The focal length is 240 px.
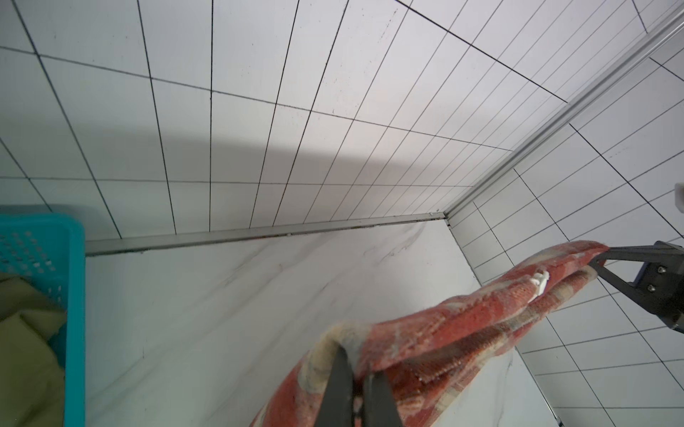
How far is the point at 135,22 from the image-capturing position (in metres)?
0.227

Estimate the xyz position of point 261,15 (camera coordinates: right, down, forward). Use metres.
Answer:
(-0.096, -0.201, 0.259)

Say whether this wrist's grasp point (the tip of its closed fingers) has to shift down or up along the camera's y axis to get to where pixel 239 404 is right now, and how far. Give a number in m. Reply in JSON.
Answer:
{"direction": "down", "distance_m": 0.230}

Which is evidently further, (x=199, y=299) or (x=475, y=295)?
(x=199, y=299)

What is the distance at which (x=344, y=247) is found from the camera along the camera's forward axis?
63.1cm

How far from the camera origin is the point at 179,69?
26.9cm

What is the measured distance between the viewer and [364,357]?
0.250ft

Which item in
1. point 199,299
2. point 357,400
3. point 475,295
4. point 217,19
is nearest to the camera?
point 357,400

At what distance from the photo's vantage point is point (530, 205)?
2.309ft

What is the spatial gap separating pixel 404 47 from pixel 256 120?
23.9 cm

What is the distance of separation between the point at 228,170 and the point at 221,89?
0.464ft

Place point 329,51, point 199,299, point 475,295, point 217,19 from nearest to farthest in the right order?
point 475,295
point 217,19
point 329,51
point 199,299

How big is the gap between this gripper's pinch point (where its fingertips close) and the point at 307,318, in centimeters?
43.4

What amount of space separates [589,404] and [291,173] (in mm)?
936

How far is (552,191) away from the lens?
2.165 ft

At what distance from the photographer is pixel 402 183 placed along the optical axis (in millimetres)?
654

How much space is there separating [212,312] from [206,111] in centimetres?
31.3

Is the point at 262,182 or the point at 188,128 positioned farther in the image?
the point at 262,182

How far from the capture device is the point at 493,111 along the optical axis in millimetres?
538

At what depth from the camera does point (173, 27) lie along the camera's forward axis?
240 millimetres

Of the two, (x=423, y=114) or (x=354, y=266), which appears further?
(x=354, y=266)

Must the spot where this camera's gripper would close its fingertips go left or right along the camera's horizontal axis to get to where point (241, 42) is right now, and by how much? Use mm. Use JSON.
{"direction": "left", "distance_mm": 124}

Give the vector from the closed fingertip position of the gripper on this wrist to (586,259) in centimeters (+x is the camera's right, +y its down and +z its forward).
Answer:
(26.1, -0.3, 17.0)

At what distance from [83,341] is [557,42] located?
0.825 meters

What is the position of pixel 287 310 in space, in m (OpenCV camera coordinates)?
(-0.127, 0.183, 0.482)

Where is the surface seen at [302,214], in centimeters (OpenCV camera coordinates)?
(-11.8, 0.2, 59.9)

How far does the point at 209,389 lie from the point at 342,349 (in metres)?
0.413
